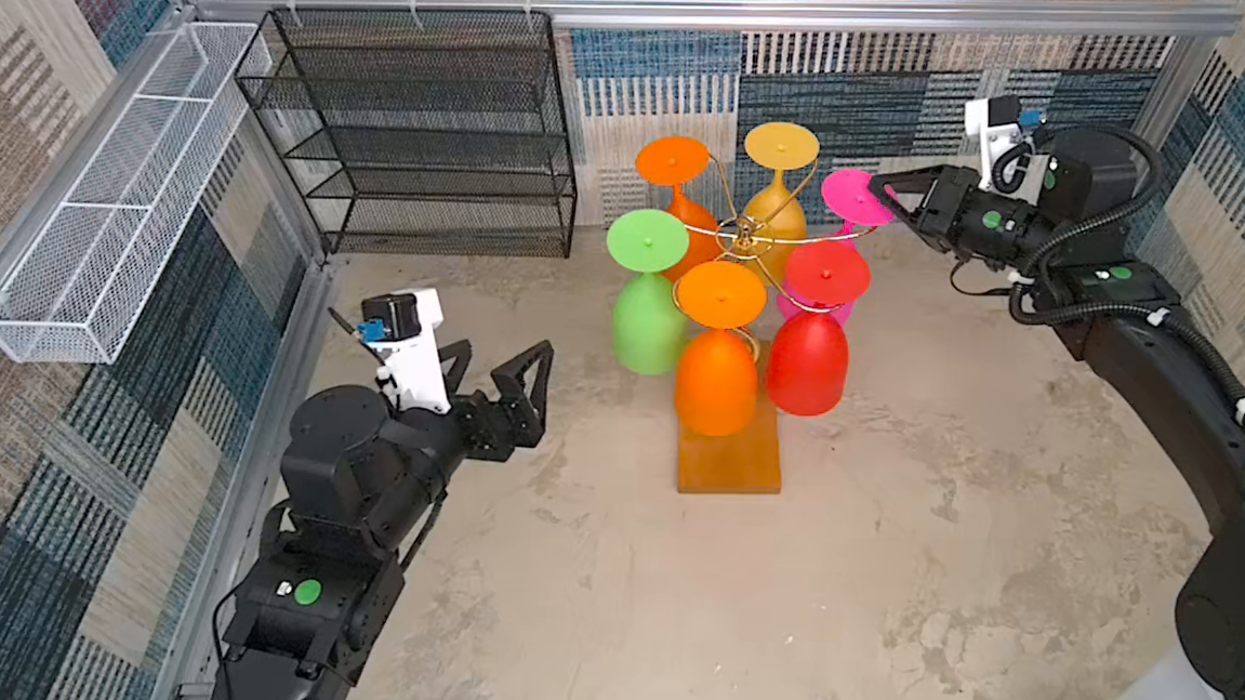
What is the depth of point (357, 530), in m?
0.51
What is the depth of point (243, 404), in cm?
107.0
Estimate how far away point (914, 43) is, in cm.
104.7
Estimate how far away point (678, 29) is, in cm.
102.3
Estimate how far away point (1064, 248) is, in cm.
65.0
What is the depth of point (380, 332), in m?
0.57
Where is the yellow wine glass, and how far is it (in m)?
(778, 225), 0.899 m
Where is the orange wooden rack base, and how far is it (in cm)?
(749, 462), 97.0 cm
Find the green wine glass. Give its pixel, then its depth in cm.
(647, 243), 75.2 cm
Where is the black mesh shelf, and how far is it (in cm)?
(404, 132), 112.6 cm
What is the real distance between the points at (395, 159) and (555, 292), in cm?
29.3
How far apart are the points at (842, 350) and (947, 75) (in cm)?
49.2
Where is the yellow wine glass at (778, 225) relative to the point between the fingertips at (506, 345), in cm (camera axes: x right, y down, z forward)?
25.5, -12.3, 19.9
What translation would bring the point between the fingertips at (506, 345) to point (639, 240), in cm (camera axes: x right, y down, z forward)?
11.1, -9.4, 5.4
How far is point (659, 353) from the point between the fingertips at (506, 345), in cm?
17.8
